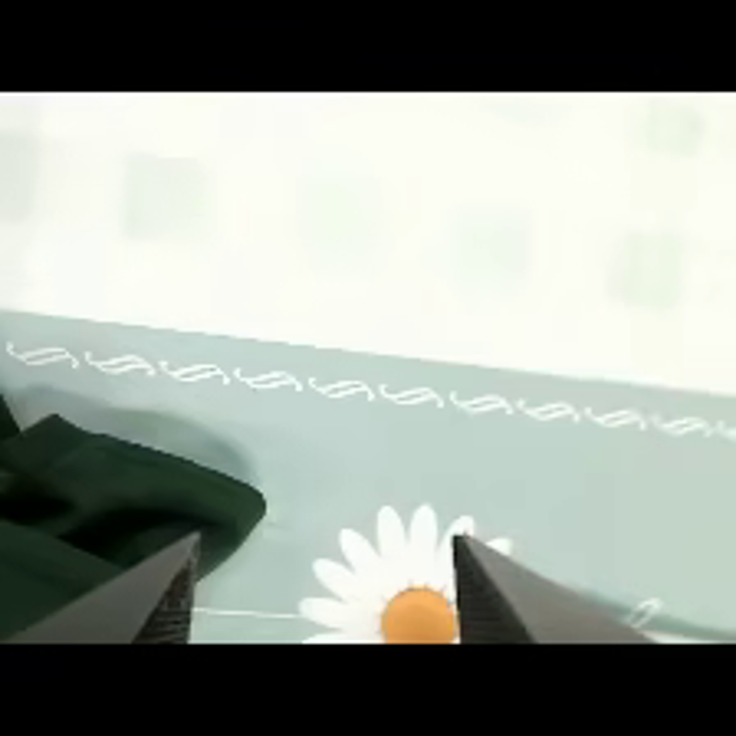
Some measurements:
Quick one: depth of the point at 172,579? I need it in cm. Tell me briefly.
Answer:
The point at 172,579 sits 16.8 cm from the camera.
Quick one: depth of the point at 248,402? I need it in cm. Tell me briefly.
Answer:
The point at 248,402 sits 37.3 cm from the camera.
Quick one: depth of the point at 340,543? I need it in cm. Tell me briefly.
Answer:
The point at 340,543 sits 38.0 cm from the camera.
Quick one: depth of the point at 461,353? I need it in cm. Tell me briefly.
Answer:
The point at 461,353 sits 38.4 cm from the camera.
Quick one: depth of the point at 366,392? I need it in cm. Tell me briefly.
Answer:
The point at 366,392 sits 37.9 cm from the camera.
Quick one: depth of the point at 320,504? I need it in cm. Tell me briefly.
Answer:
The point at 320,504 sits 37.8 cm from the camera.
